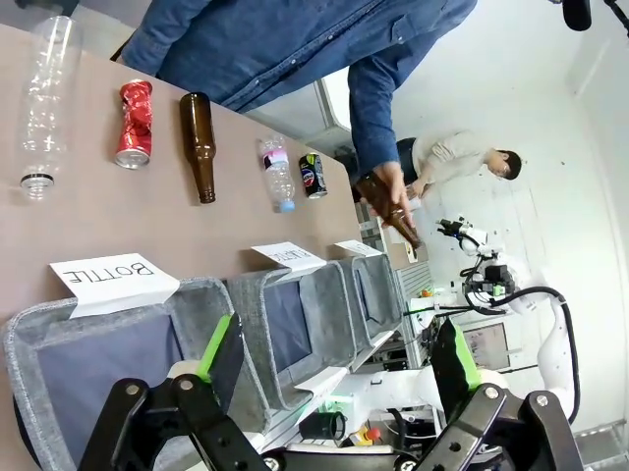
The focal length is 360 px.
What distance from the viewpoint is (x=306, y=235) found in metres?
0.861

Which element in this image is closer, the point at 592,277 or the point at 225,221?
the point at 225,221

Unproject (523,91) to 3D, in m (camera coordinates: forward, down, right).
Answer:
(2.859, -1.460, 2.045)

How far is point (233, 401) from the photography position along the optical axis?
450mm

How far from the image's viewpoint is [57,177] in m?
0.358

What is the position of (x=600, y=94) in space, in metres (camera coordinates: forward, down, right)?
(2.231, -1.299, 2.536)

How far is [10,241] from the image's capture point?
290mm

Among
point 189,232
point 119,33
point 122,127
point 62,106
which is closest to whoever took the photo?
point 62,106

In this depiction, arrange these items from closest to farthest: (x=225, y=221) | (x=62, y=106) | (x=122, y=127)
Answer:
1. (x=62, y=106)
2. (x=122, y=127)
3. (x=225, y=221)

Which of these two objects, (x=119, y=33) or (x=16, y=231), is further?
(x=119, y=33)

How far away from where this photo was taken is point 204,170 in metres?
0.555

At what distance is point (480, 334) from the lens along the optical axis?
2.530 metres

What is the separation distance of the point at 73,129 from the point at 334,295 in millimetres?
589

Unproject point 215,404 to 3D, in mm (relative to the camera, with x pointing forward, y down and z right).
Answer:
(92, 47, -28)

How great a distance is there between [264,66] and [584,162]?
328.1 centimetres

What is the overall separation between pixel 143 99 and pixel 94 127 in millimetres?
83

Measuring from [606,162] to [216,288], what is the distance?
351.7 cm

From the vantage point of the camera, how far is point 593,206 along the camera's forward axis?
254.2cm

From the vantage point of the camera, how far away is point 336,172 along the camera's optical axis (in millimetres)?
1127

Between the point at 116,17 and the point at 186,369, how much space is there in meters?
2.139

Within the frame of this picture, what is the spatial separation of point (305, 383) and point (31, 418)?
1.550 ft

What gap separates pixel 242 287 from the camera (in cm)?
53.8

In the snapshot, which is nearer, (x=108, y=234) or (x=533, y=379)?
(x=108, y=234)
